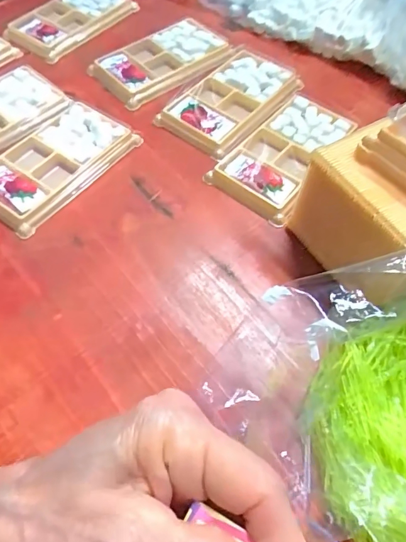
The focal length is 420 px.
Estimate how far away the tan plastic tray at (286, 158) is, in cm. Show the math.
Edges: (315, 103), (241, 204)
True span: about 11.0 cm
Span in pixels = sqrt((315 - 241)^2 + (204 - 103)^2) = 125 px
Distance from the camera = focal length * true span / span in pixels = 420 * 11.0 / 125 = 37.0 cm
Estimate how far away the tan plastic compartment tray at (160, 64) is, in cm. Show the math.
Edges: (106, 88), (214, 33)
True span: about 12.5 cm
Span in pixels = sqrt((214 - 106)^2 + (88 - 33)^2) = 121 px
Distance from the camera = focal length * true span / span in pixels = 420 * 12.5 / 121 = 43.4 cm
